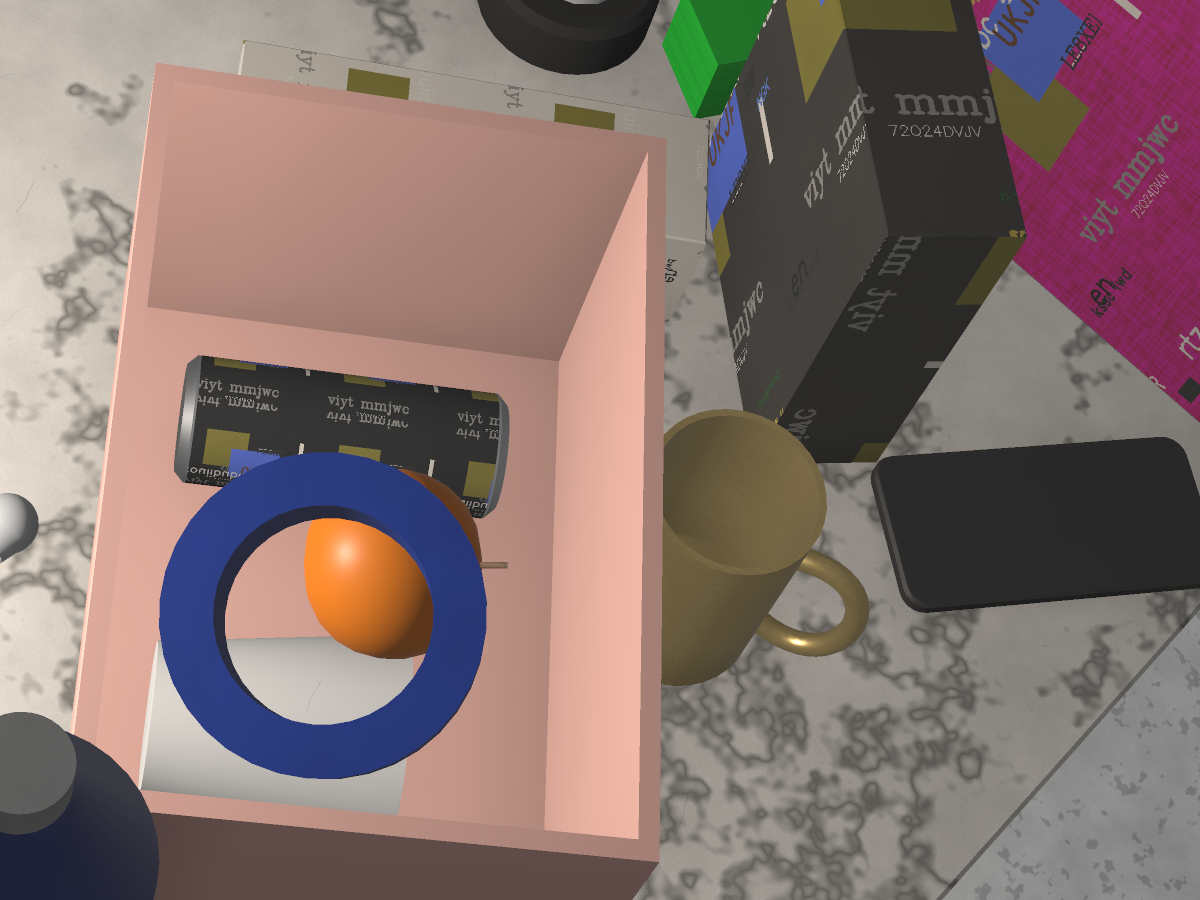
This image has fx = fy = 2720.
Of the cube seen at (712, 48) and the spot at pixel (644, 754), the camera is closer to the spot at pixel (644, 754).
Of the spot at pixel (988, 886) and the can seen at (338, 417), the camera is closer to the can seen at (338, 417).
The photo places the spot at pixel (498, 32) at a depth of 127.8 centimeters.
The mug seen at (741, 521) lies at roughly 115.0 centimeters from the camera.
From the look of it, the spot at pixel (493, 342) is 119.4 centimeters from the camera.
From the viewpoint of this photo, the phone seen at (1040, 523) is 121.8 centimeters away.
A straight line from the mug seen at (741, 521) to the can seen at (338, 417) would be 17.7 centimeters long.
